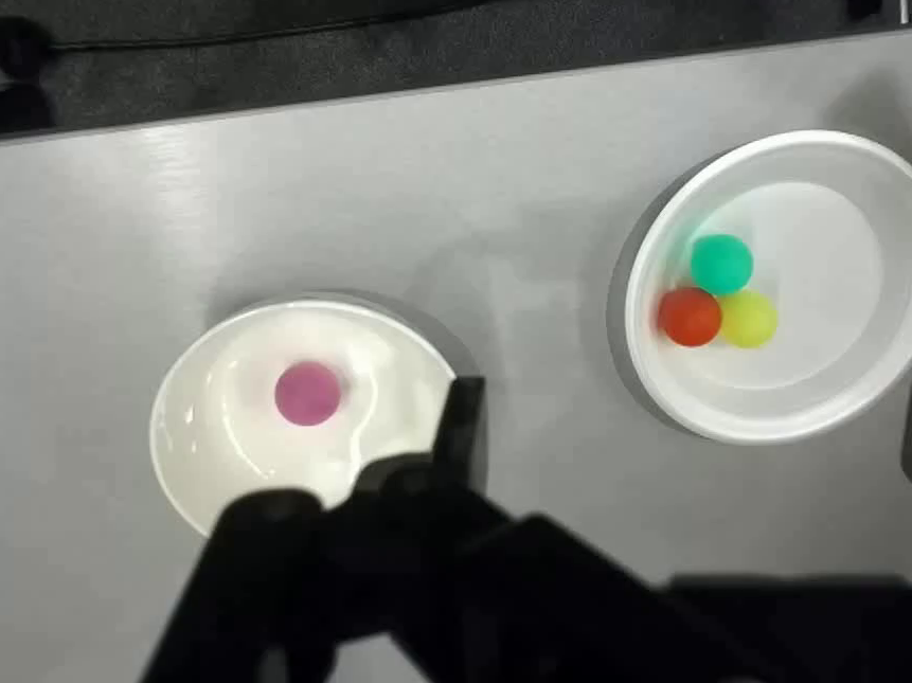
the red-orange ball near (687, 310) breadth:
4.0 centimeters
width (the yellow ball near (748, 310)):
3.5 centimeters
the green ball near (720, 255) - width:
3.8 centimeters
straight-line distance the white plate near (815, 194) to the pink ball near (306, 384):
34.7 centimeters
